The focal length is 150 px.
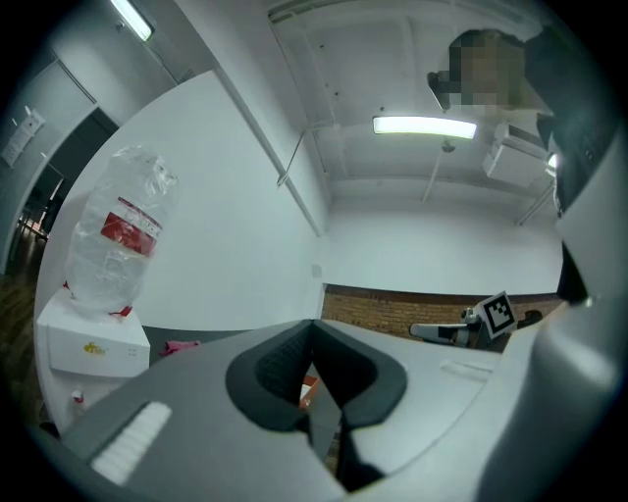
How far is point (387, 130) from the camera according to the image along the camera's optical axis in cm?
114.5

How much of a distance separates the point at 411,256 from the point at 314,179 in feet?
5.256

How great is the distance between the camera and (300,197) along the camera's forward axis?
146.0cm

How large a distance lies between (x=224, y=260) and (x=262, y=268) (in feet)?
1.134

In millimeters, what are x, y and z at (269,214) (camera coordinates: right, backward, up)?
(-320, -1128, 268)

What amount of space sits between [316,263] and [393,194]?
5.462 feet

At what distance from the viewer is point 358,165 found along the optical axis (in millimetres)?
1991

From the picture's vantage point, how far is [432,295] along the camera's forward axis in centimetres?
155.2

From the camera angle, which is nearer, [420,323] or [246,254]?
[246,254]

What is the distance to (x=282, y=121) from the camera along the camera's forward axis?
105.1cm

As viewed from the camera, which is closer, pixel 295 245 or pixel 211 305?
pixel 211 305

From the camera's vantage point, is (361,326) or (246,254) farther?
(361,326)

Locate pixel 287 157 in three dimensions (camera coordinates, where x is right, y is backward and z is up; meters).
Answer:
(-0.203, -1.182, 0.800)

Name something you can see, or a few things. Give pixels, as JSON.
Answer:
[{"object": "orange tray", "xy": [306, 391]}]

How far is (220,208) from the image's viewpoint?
0.733m

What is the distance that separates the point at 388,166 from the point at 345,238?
124.7 cm

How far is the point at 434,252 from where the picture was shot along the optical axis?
164.8 cm

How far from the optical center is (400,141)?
1.487 metres
